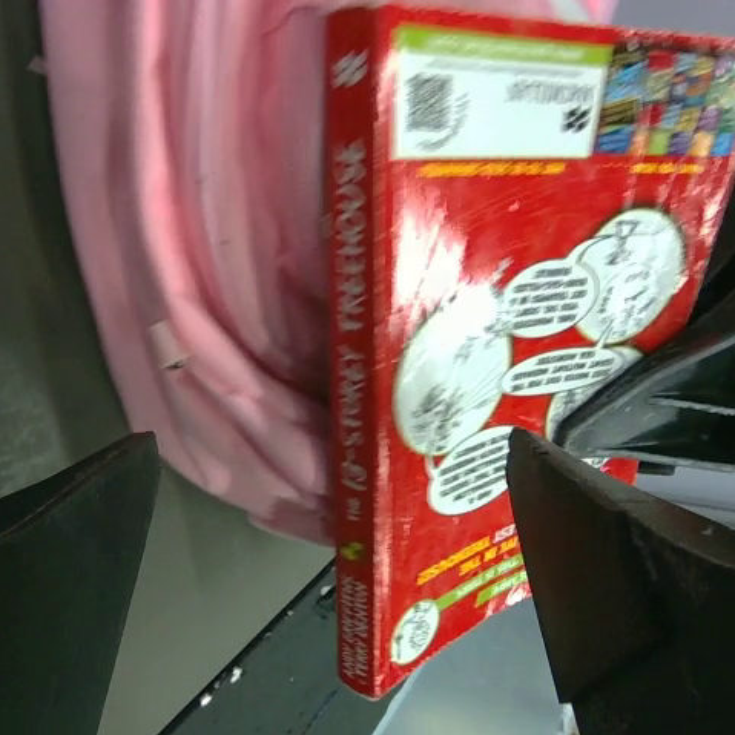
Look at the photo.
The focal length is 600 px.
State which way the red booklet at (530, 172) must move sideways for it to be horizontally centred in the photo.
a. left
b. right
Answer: a.
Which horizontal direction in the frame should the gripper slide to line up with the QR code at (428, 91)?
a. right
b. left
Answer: a.
